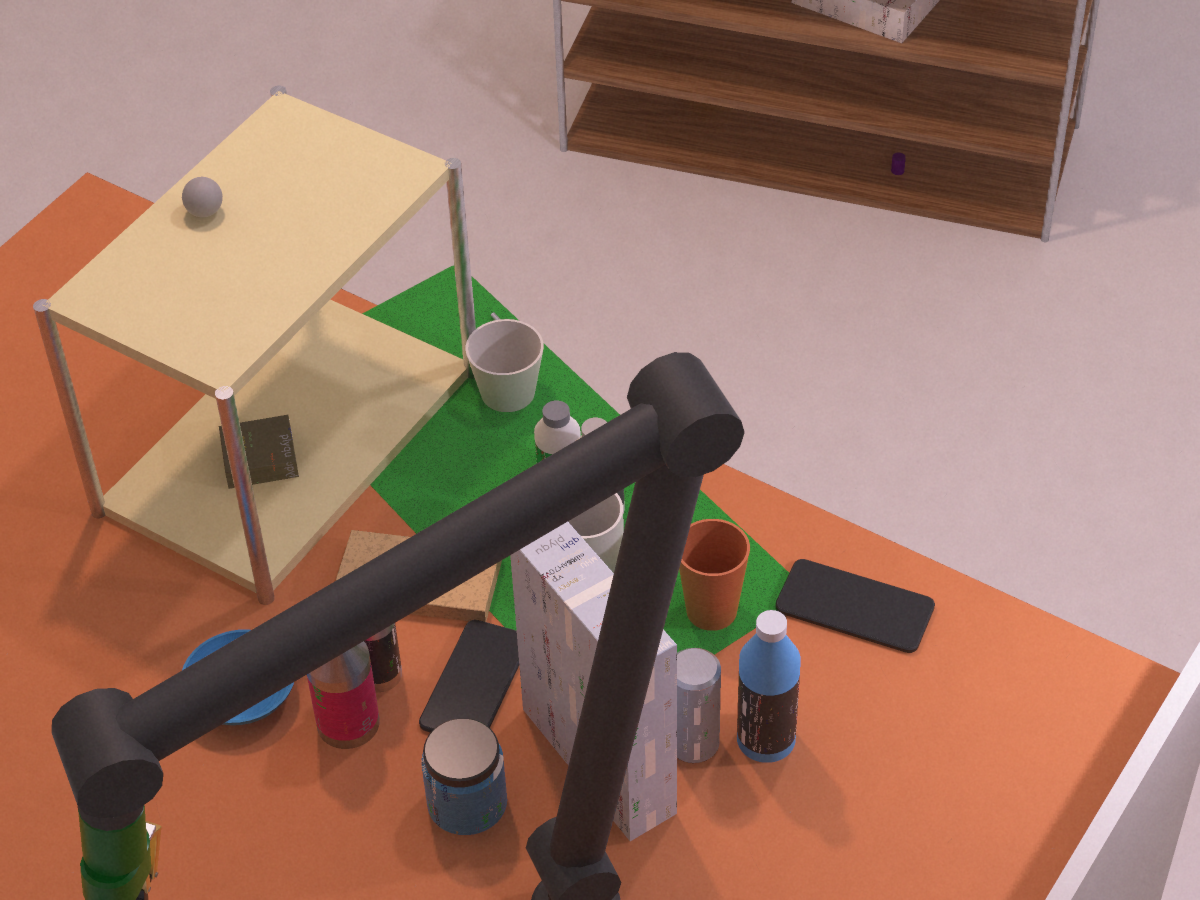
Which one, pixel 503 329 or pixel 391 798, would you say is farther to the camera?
pixel 503 329

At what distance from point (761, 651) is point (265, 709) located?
1.773ft

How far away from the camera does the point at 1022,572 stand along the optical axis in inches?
135.19

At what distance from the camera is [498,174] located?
4031 mm

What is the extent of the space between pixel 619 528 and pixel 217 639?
1.457ft

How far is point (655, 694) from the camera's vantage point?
7.388 ft

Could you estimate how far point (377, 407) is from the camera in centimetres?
279.1

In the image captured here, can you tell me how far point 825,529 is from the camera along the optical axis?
2674 millimetres

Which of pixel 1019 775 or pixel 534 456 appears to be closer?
pixel 1019 775

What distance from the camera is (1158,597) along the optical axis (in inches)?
133.77

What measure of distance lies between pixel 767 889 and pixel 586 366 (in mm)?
1484

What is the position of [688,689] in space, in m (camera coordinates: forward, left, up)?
(2.371, -0.087, -0.237)

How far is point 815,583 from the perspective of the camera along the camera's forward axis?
102.81 inches

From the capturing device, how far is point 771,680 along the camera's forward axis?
236.4 centimetres

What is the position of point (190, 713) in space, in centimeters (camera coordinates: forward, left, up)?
(181.1, 30.9, -19.9)

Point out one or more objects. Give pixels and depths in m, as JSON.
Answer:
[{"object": "jar", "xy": [464, 777], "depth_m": 2.345}, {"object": "ball", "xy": [202, 197], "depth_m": 2.523}]

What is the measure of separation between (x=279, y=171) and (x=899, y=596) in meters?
0.814

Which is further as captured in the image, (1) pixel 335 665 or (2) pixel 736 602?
(2) pixel 736 602
